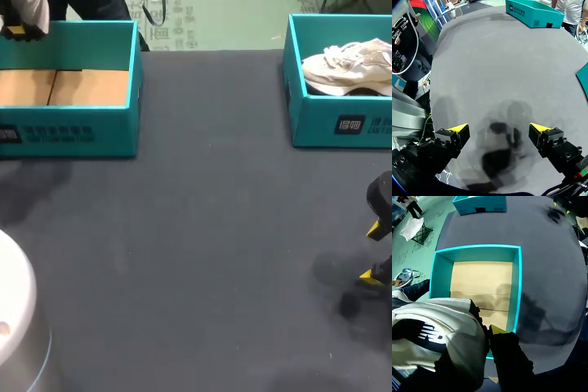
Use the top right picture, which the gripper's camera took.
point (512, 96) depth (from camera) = 25.5 centimetres.
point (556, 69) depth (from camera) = 24.8 centimetres.
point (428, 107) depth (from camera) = 58.5 centimetres.
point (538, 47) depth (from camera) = 29.1 centimetres.
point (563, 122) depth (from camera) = 19.6 centimetres.
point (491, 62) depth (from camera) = 30.5 centimetres.
